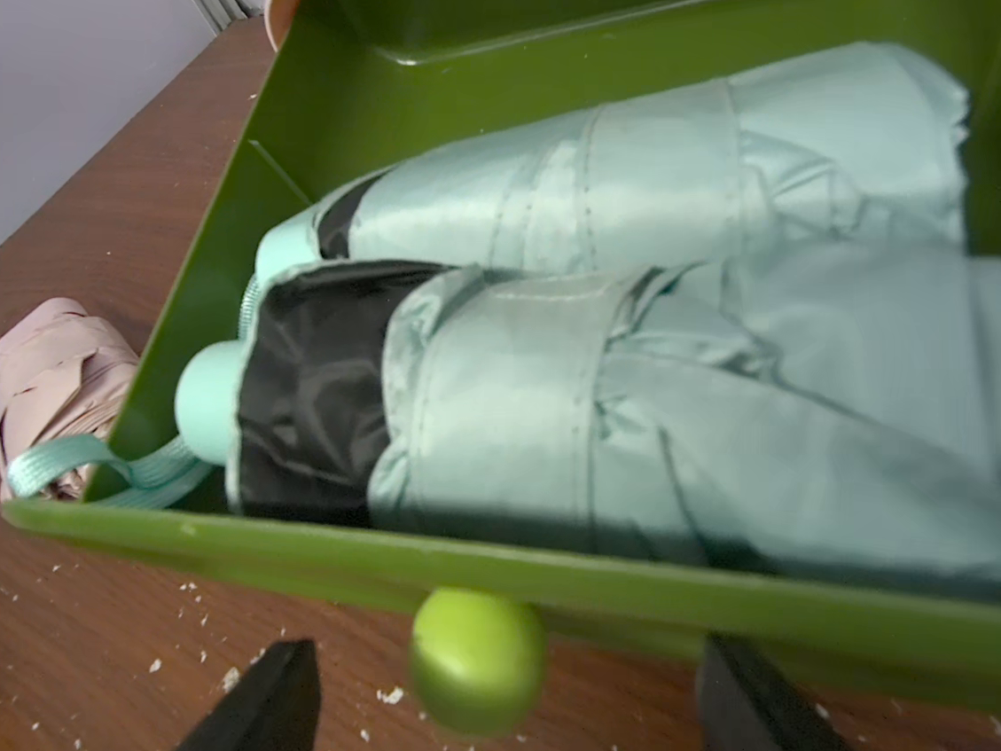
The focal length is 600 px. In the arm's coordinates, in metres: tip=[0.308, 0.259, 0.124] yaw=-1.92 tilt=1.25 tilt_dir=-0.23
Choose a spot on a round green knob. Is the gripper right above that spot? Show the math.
Round green knob: at (477, 641)
Going straight down, the gripper lands at: (475, 677)
Offset right in the picture ~ 0.000 m
Offset up in the picture ~ 0.005 m
Picture right, in the arm's axes = (cos(yaw), sin(yaw)) = (cos(-1.92), sin(-1.92)) = (-0.342, -0.940)
Picture up, in the arm's axes = (-sin(yaw), cos(yaw)) = (0.940, -0.342)
Move = offset right * picture right + offset up * picture up = 0.000 * (-0.342, -0.940) + 0.005 * (0.940, -0.342) = (0.005, -0.002) m
New position = tip + move = (0.308, 0.259) + (0.005, -0.002) = (0.313, 0.257) m
Length of the move = sqrt(0.005**2 + (-0.002)**2) = 0.005 m
Lined up (within 0.02 m)? 0.005 < 0.02, so yes
